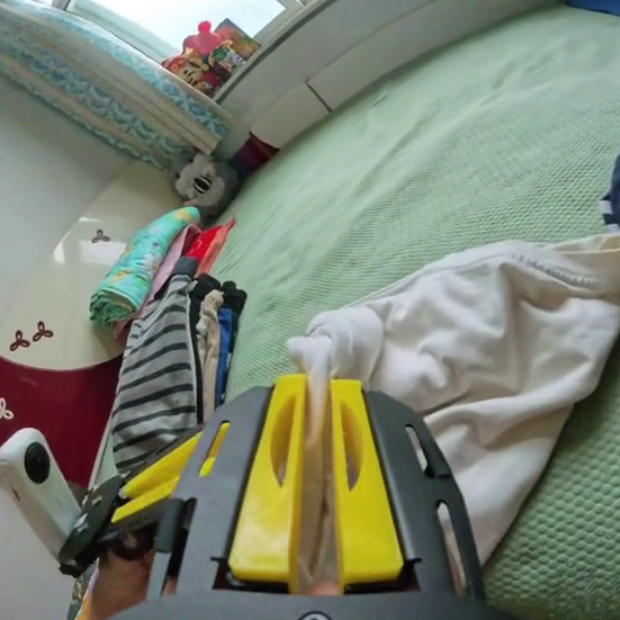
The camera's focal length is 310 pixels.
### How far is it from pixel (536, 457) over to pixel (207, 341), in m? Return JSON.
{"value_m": 0.537}

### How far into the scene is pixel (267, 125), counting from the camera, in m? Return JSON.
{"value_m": 1.516}

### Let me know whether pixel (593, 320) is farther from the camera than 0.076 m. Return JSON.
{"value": true}

